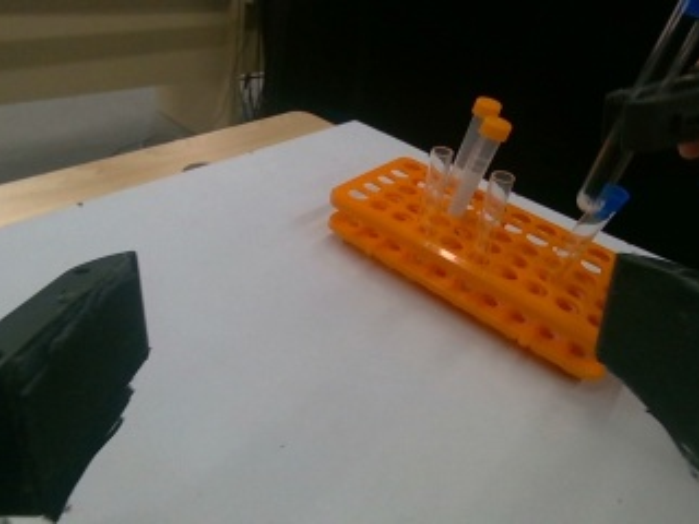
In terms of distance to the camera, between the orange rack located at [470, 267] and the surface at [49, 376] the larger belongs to the orange rack located at [470, 267].
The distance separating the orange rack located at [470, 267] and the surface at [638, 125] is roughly 14.7 centimetres.
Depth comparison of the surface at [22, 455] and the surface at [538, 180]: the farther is the surface at [538, 180].
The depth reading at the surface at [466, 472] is 26.9 centimetres.
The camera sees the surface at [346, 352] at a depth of 32.3 centimetres.
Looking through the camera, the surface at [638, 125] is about 22.3 centimetres away.
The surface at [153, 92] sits 213.5 centimetres from the camera.
